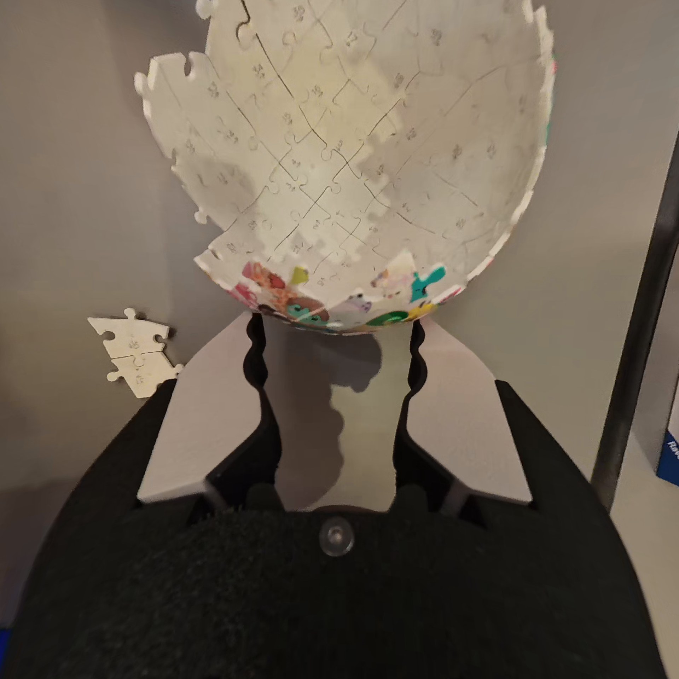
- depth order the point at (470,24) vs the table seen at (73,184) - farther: The table seen at (73,184).
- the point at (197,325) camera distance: 6.8 in.
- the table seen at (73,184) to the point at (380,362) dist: 8.1 in.
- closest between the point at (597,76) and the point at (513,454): The point at (513,454).
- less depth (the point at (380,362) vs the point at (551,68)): The point at (551,68).
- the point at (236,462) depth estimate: 2.5 in.
